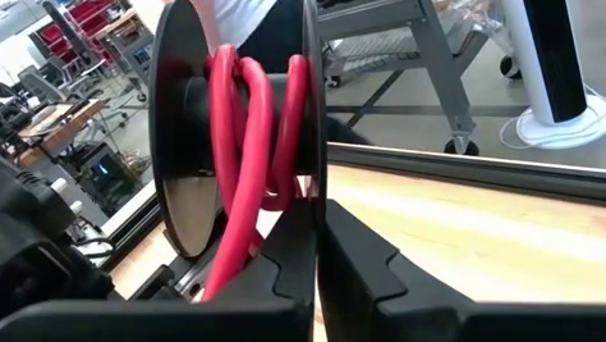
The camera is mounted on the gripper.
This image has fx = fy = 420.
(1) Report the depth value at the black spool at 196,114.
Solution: ~11.4 centimeters.
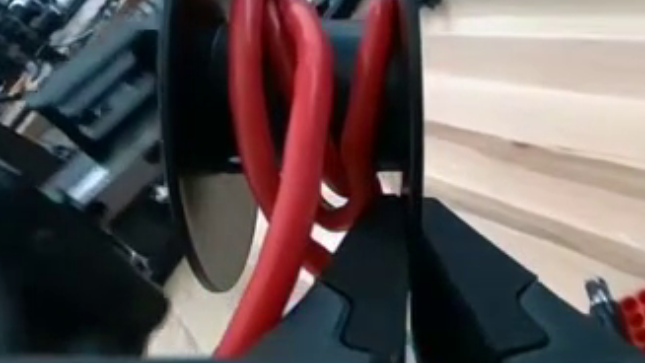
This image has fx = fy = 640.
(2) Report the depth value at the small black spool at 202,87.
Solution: ~10.9 centimeters.
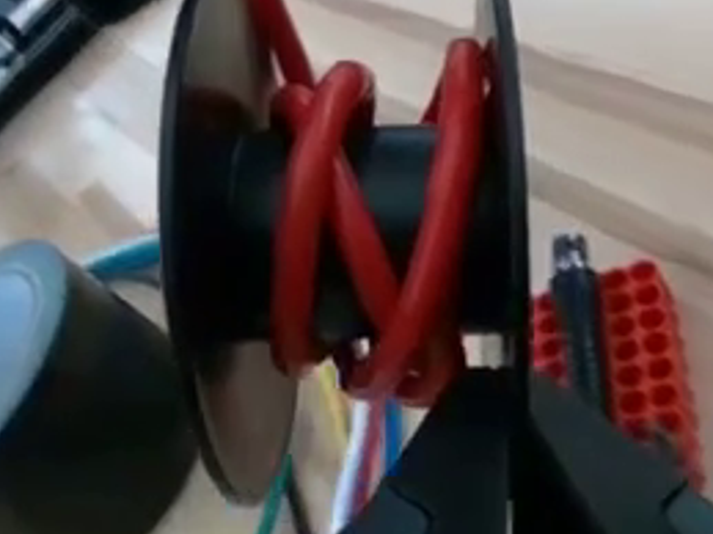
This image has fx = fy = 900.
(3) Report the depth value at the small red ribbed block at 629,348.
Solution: ~23.5 centimeters.
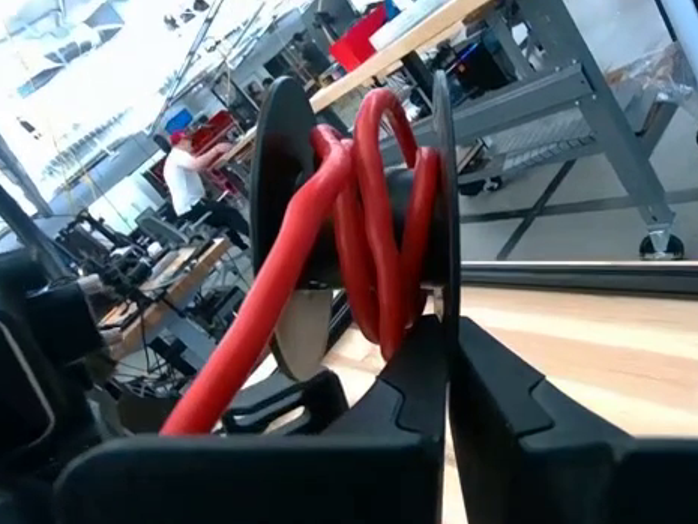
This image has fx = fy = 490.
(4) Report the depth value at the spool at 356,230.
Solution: ~10.8 centimeters.
